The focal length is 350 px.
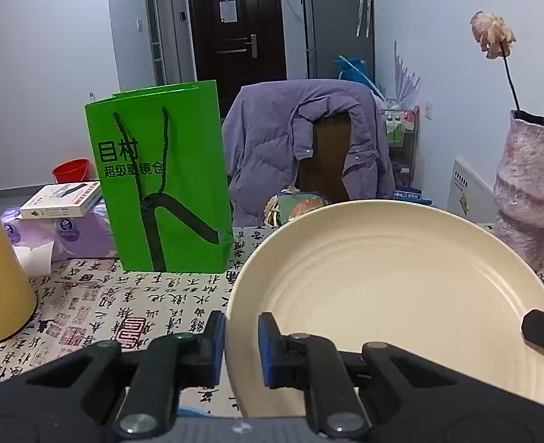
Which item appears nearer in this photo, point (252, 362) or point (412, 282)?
point (252, 362)

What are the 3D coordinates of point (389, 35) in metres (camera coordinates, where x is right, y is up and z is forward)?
(0.875, 1.345, 2.228)

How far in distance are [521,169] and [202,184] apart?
471mm

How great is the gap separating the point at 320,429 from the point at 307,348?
41mm

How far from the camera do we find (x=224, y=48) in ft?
14.455

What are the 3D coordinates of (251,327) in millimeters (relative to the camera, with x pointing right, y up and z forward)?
(-10, -52, 168)

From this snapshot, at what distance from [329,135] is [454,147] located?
29.36 inches

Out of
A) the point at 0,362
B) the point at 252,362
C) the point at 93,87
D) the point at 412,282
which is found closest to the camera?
the point at 252,362

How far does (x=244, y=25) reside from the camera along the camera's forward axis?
4.251 m

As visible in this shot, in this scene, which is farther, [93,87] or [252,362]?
[93,87]

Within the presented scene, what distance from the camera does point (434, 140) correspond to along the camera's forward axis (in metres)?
1.690

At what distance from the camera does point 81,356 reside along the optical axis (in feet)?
0.259

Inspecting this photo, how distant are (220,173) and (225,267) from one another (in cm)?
14.8

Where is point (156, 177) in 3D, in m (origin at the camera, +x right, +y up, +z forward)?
(-0.160, 0.062, 0.476)

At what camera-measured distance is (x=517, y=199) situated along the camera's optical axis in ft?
1.454

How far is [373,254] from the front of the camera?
22.2cm

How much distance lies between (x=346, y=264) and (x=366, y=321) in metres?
0.039

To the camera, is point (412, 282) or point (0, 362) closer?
point (412, 282)

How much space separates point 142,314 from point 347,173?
84.6cm

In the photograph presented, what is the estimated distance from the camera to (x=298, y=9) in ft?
13.390

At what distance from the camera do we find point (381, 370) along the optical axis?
0.266 ft

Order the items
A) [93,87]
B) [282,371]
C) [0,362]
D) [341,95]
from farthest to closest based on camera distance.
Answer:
[93,87], [341,95], [0,362], [282,371]

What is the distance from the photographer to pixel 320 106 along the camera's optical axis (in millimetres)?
1101
